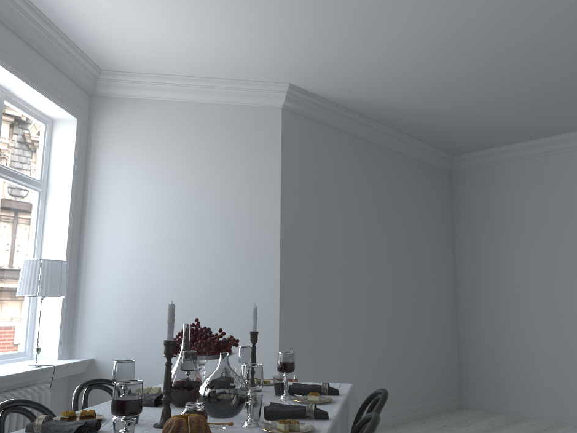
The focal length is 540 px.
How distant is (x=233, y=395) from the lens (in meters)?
2.06

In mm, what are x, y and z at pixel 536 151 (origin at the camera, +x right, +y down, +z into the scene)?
(3109, -812, 6785)

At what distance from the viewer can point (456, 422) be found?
20.3 ft

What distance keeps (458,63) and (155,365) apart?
3.67 m

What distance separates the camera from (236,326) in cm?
483

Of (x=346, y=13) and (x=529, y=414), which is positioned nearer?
(x=346, y=13)

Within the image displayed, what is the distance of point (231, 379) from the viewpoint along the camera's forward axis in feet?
6.90

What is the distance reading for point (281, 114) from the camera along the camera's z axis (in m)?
5.21

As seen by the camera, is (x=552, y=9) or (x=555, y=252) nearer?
(x=552, y=9)

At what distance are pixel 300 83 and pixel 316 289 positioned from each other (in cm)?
198

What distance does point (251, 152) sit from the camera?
16.8 feet

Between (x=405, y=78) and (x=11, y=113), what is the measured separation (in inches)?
132

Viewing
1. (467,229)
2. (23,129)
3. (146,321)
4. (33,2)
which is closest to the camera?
(33,2)

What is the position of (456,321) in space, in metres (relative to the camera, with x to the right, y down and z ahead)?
(2.26, 1.40, 7.30)

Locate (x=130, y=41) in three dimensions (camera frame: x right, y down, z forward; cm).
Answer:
(-126, -140, 435)

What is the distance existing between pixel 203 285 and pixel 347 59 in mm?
2324

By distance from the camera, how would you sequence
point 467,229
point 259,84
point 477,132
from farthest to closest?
point 467,229
point 477,132
point 259,84

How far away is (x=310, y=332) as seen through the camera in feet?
17.0

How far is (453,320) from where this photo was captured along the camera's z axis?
723cm

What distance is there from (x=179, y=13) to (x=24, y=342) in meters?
2.85

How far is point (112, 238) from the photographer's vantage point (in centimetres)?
480

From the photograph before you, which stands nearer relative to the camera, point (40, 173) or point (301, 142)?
point (40, 173)

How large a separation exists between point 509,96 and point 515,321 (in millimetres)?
2934
